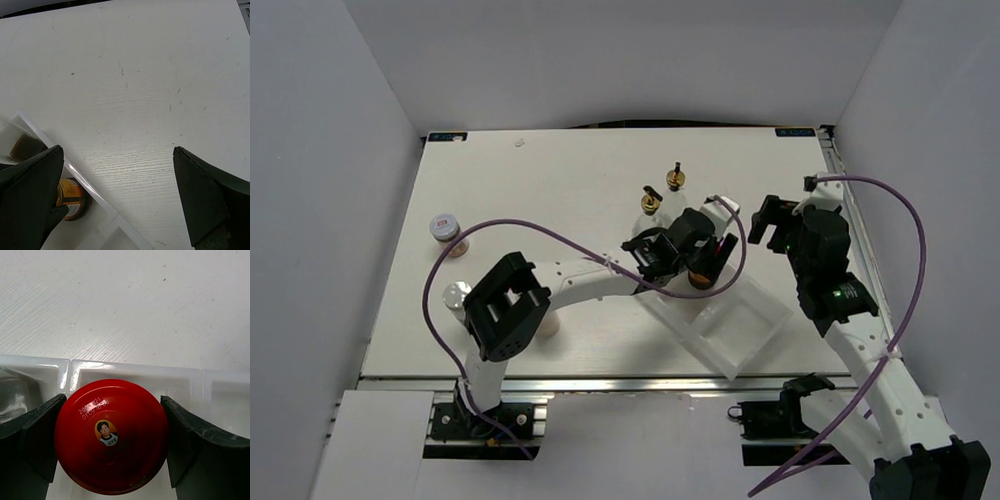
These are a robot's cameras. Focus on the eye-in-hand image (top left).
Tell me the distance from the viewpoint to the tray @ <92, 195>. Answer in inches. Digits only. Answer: 10.9
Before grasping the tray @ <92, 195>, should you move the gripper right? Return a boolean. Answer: False
